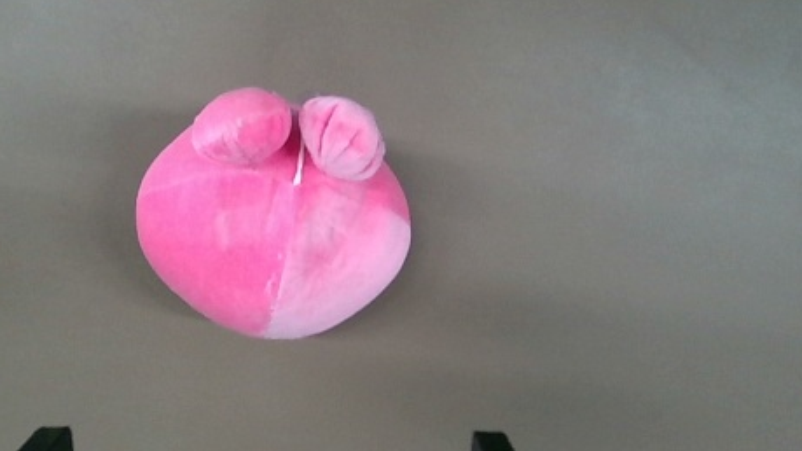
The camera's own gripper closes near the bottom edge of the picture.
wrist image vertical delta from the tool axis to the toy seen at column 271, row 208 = 0.028 m up
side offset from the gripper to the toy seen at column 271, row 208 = 0.018 m left
